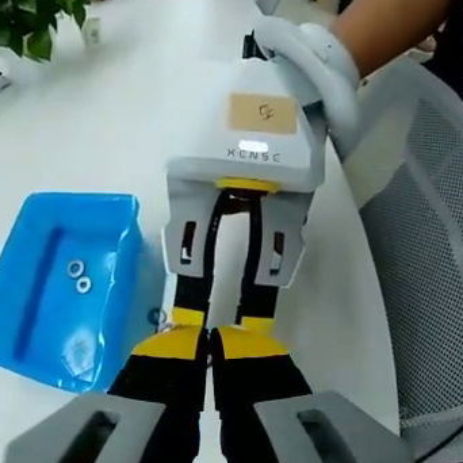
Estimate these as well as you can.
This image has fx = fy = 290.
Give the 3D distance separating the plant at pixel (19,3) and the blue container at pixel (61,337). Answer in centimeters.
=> 55.5 centimeters
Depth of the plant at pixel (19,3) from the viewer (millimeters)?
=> 354 millimeters
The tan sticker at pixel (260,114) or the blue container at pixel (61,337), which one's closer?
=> the tan sticker
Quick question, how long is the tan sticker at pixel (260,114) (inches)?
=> 0.9 inches
